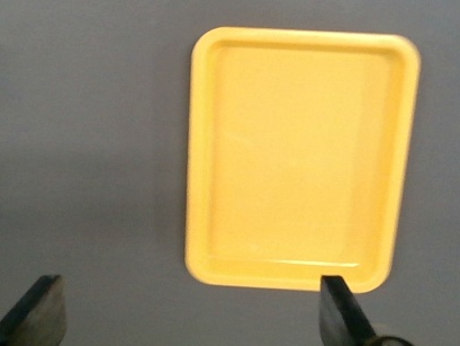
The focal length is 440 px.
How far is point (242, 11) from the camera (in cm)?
52.7
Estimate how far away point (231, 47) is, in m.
0.535
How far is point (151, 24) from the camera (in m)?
0.536
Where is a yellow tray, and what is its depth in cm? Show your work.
Position in the image: (299, 90)
Edges: (294, 290), (307, 30)
Size in pixels = √((307 − 294)² + (290 − 30)²) = 260 px
Actual size ≈ 33.6 cm
Distance = focal length × actual size ÷ size in pixels = 440 × 33.6 ÷ 260 = 56.9 cm
